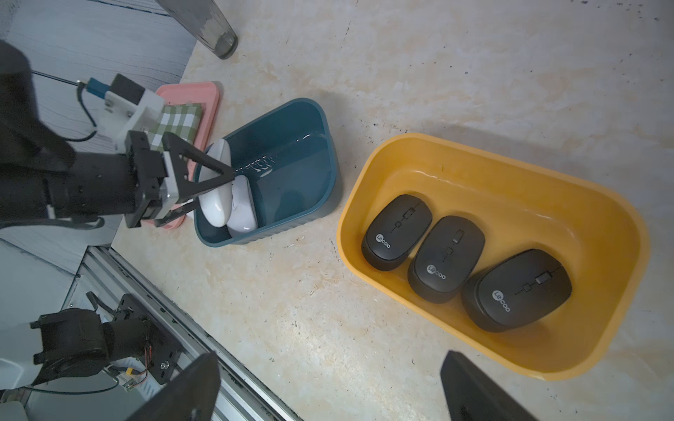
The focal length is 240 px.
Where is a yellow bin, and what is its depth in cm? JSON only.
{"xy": [532, 206], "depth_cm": 25.6}
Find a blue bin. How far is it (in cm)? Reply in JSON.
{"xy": [282, 146], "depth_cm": 40.3}
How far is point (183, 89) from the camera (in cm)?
53.0
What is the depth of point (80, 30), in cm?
47.6
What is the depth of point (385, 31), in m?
0.369
